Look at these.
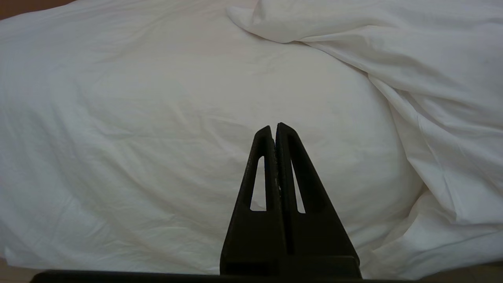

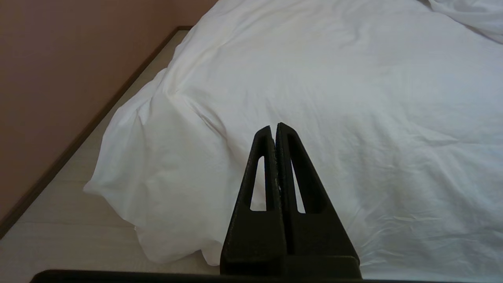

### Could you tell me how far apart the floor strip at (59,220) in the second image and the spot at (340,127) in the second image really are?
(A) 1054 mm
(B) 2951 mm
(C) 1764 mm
A

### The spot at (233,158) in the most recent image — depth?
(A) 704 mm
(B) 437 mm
B

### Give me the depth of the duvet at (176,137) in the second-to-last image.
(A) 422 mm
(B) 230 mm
A

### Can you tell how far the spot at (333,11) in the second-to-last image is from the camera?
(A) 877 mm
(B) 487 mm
B

